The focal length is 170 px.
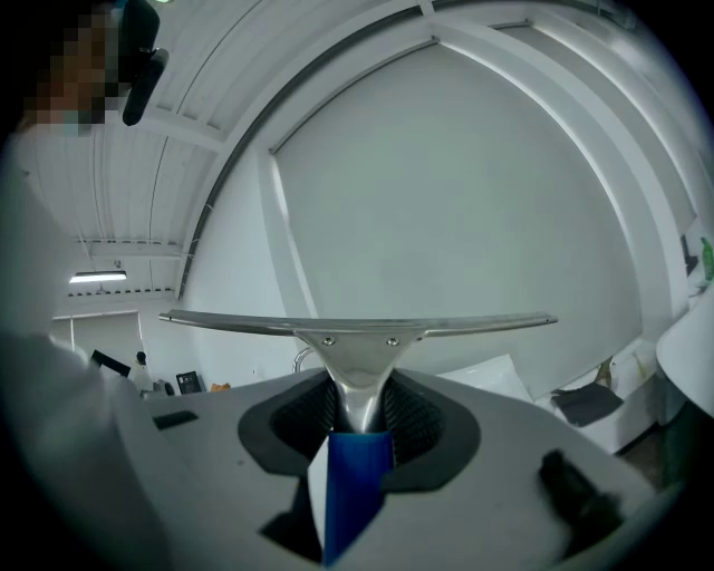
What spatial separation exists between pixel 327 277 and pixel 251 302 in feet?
1.821

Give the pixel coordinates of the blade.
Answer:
(358, 327)

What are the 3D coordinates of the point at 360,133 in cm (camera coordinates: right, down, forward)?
(1.4, -87.9, 77.5)

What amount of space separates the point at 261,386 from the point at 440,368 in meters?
0.749

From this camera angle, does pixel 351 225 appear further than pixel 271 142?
No

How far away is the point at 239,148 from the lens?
3.681 feet

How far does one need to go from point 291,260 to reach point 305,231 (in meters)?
0.196

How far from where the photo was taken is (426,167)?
63.0 cm

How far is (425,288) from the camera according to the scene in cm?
66.1

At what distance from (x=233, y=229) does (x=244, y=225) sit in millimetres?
221

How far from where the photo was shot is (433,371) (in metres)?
0.640

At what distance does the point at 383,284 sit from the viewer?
0.750 m

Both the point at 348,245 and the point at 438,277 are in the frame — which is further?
the point at 348,245

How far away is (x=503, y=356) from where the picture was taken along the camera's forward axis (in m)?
0.377

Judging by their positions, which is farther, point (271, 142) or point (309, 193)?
point (271, 142)

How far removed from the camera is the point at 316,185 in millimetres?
934

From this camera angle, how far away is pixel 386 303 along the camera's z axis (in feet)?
2.441

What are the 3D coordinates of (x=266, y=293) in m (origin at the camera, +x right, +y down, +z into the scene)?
(-0.525, 0.046, 0.888)
